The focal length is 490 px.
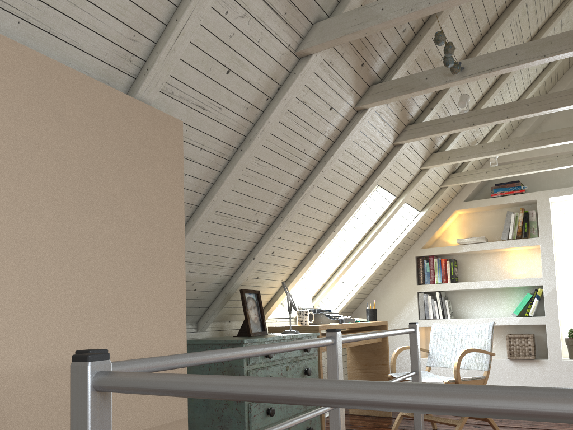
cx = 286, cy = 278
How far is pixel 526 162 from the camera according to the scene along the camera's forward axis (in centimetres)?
366

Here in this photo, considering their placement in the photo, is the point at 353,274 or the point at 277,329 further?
the point at 353,274

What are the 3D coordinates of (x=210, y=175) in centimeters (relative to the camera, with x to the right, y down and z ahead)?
(-32, -44, 208)

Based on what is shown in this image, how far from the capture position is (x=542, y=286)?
13.8 ft

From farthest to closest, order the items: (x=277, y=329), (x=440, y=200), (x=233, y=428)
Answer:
(x=440, y=200) → (x=277, y=329) → (x=233, y=428)

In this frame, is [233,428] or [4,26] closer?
[4,26]

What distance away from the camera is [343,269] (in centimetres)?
376

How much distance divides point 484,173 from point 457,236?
2.94 feet

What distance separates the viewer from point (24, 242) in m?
1.17

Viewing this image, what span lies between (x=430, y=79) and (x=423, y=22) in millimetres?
306

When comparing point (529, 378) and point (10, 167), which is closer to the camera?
point (10, 167)

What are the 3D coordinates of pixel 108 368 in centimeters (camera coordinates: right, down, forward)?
(-21, 10, 57)

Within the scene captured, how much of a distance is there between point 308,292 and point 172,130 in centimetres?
236

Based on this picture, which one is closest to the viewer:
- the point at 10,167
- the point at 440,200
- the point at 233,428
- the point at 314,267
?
the point at 10,167

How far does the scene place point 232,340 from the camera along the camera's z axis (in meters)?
2.35

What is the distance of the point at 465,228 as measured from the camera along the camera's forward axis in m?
4.56

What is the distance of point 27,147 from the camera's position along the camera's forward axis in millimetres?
1191

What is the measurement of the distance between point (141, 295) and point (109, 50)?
0.71m

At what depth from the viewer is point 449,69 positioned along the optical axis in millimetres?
2191

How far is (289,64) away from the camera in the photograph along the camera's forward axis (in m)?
1.92

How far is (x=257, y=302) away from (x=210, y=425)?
0.73m

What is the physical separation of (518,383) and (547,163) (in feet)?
5.86

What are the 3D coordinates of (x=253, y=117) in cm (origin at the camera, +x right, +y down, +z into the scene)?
(-13, -66, 200)
